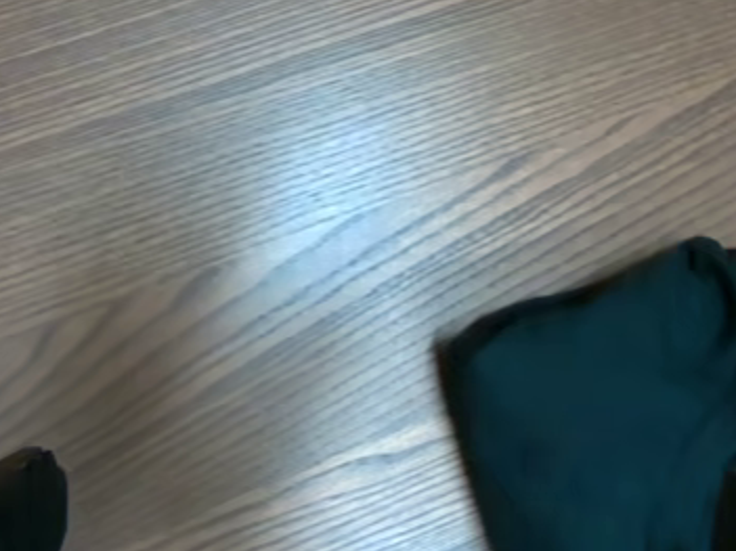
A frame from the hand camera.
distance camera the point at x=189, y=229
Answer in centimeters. ~36.1 centimeters
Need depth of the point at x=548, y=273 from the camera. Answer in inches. ~15.5 inches
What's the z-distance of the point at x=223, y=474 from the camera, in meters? ~0.365 meters
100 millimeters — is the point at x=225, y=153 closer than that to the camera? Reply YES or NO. NO
